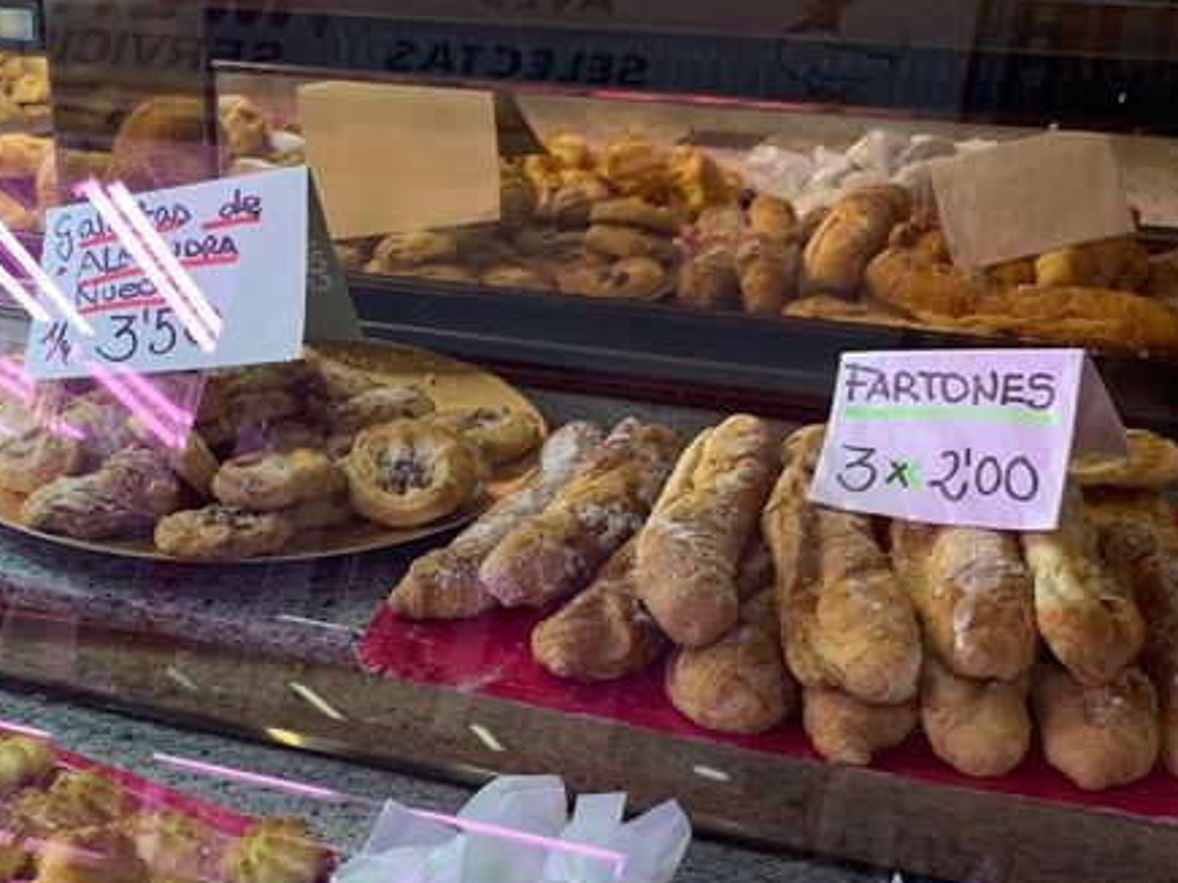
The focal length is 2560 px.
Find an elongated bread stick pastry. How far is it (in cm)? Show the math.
Pixel: (706, 530)
Edges: (676, 644), (744, 414)
Span in pixels = sqrt((744 - 676)**2 + (644 - 414)**2) = 240 px
True span ~ 10.8 cm
Distance from the camera = focal length * true span / span in pixels = 2560 * 10.8 / 240 = 115.2 cm
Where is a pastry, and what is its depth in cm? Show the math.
Pixel: (838, 598)
Edges: (782, 473), (892, 706)
Span in pixels = sqrt((892 - 782)**2 + (706 - 473)**2) = 258 px
True span ~ 11.1 cm
Distance from the camera = focal length * true span / span in pixels = 2560 * 11.1 / 258 = 110.1 cm
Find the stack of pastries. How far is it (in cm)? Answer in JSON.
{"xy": [236, 457], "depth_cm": 130.3}
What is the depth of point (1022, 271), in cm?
141.5
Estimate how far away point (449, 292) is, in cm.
148.9
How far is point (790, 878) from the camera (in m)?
1.188
